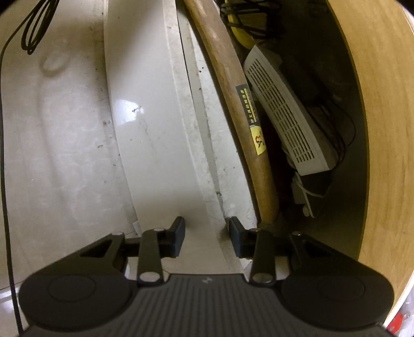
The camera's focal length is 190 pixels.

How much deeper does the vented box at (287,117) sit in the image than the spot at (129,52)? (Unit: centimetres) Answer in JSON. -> {"answer_cm": 3.5}
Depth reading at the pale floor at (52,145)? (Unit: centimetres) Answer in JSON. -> {"answer_cm": 20.2}
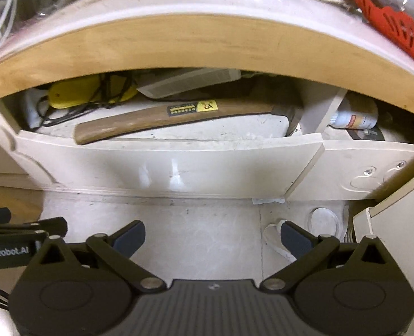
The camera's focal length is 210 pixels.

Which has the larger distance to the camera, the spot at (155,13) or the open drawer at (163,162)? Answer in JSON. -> {"answer": "open drawer at (163,162)"}
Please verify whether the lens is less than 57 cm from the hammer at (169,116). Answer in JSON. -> {"answer": true}
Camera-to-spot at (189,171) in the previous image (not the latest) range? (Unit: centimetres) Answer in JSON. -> {"answer_cm": 13.1}
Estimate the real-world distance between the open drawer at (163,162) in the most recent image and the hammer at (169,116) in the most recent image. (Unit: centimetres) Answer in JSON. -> {"answer_cm": 6.3}
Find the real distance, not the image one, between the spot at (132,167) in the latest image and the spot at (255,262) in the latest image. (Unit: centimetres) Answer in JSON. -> {"answer_cm": 27.9}
